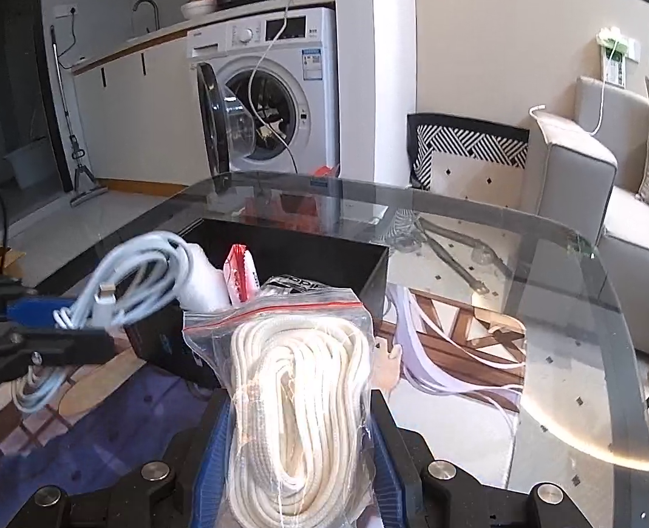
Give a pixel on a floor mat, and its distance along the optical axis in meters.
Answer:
(468,147), 1.510 meters

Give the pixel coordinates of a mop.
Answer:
[73, 130]

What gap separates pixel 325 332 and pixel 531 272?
37.5 centimetres

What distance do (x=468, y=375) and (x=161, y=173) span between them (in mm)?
1954

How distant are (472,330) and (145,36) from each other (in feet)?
6.159

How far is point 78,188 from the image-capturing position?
2026mm

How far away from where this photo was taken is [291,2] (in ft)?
3.460

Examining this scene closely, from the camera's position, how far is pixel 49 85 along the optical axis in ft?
5.382

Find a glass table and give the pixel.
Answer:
(583,373)

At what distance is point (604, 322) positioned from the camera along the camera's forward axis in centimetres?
31.1

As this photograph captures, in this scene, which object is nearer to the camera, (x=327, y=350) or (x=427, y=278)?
(x=327, y=350)

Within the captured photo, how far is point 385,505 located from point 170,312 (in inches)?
7.37

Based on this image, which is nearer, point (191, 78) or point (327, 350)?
point (327, 350)

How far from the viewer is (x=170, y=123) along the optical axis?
5.344ft

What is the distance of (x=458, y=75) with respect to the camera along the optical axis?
1.394 m

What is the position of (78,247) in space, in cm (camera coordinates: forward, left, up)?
(148.0, 114.7, 11.0)

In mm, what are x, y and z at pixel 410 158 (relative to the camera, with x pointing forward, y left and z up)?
(1626, -391, 483)

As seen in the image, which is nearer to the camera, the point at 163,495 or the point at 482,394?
the point at 163,495

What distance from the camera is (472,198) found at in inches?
63.94

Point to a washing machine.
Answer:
[272, 90]

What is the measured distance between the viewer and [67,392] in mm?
242
